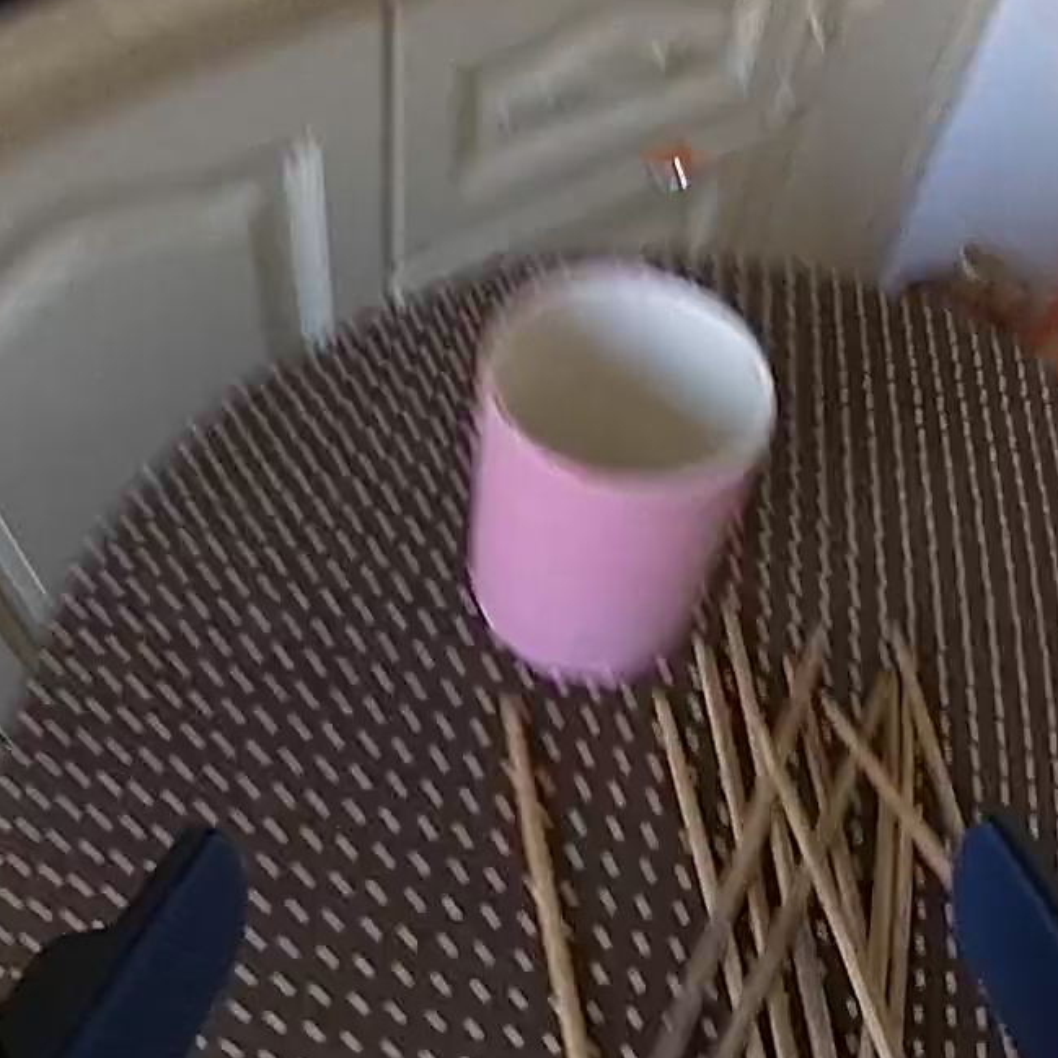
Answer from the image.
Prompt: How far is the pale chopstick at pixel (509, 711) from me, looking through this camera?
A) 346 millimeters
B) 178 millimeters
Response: A

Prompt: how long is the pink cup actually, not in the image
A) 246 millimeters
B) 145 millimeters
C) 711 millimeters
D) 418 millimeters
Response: B

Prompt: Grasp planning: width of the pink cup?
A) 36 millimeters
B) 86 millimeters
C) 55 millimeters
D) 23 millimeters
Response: B

